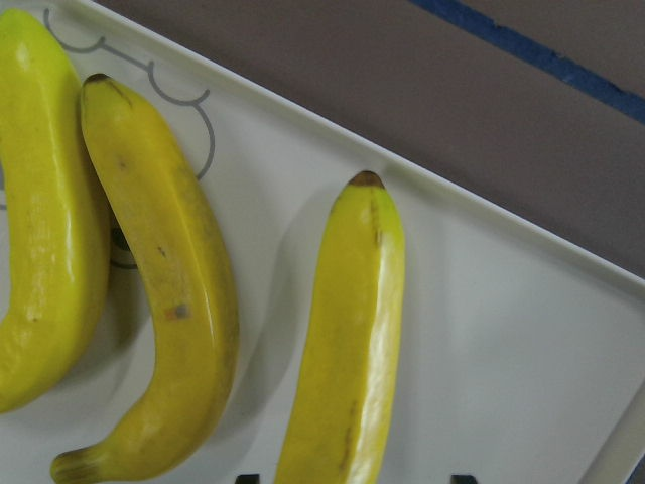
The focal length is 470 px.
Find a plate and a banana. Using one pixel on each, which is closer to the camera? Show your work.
Plate: at (520, 388), depth ~ 23.5 cm
Banana: at (339, 422), depth ~ 18.3 cm
Depths: 18.3 < 23.5
Closer: banana
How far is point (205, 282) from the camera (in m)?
0.204
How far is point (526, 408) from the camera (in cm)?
23.6
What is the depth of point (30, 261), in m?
0.205
